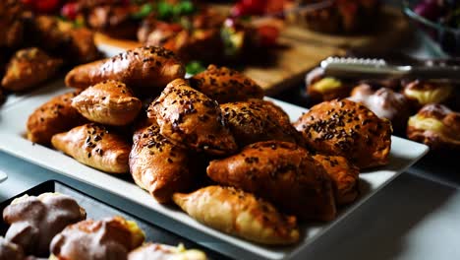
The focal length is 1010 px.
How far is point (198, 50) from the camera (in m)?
1.200
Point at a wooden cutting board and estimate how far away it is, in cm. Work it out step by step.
Pixel: (311, 50)
Opposite edges: (98, 41), (402, 38)
Apparent span = √((402 - 98)² + (41 - 38)²) = 304 px
Actual span ≈ 39.0 cm
Distance = focal length × actual span / apparent span = 1010 × 39.0 / 304 = 129.6 cm
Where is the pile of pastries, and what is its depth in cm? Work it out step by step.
Pixel: (212, 144)
Opposite edges: (41, 105), (383, 164)
Apparent span = √((383 - 41)² + (164 - 105)²) = 347 px
Actual span ≈ 27.8 cm
Distance = focal length × actual span / apparent span = 1010 × 27.8 / 347 = 80.9 cm
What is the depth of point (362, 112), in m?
0.867
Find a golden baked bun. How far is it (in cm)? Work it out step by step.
Pixel: (239, 215)
Opposite edges: (174, 194), (298, 233)
Apparent span = √((298 - 174)² + (233 - 194)²) = 130 px
Actual span ≈ 9.4 cm
Distance = focal length × actual span / apparent span = 1010 × 9.4 / 130 = 73.0 cm
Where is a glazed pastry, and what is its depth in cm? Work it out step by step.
Pixel: (279, 178)
Opposite edges: (212, 161), (333, 197)
Apparent span = √((333 - 212)² + (197 - 161)²) = 126 px
Actual span ≈ 9.4 cm
Distance = focal length × actual span / apparent span = 1010 × 9.4 / 126 = 75.3 cm
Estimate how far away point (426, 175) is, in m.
0.907
